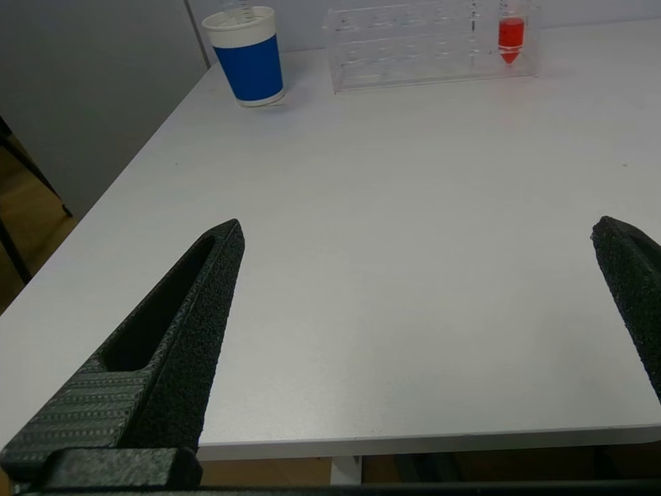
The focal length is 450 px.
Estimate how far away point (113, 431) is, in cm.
6.3
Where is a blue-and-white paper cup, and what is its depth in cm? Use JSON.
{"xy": [250, 54], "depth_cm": 47.8}
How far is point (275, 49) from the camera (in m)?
0.494
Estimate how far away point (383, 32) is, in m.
0.608
